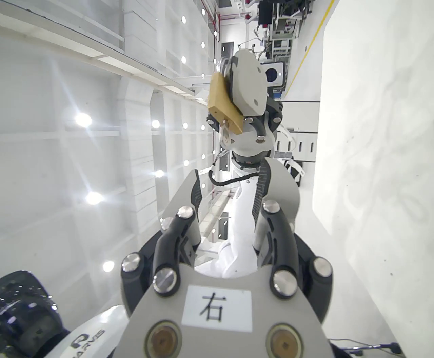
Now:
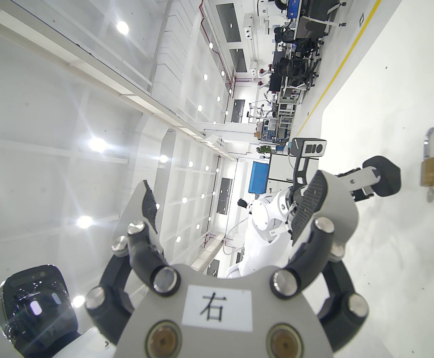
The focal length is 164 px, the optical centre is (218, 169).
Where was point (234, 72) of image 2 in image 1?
[217, 8]
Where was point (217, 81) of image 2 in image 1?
[198, 23]
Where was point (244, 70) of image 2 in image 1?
[229, 4]
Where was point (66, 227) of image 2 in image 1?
[77, 206]
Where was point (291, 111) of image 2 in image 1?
[287, 48]
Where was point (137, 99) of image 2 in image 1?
[110, 60]
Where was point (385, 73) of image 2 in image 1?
out of view
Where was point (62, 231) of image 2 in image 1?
[73, 212]
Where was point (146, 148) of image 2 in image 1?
[135, 116]
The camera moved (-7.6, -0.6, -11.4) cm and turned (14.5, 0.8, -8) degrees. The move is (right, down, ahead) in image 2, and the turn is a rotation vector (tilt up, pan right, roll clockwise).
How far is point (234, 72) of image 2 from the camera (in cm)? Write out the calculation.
Match in image 1: (217, 8)
Lens distortion: too large to triangulate
Depth ≈ 772.2 cm
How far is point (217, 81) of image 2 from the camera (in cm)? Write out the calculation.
Match in image 1: (198, 23)
Lens distortion: too large to triangulate
Depth ≈ 698.9 cm
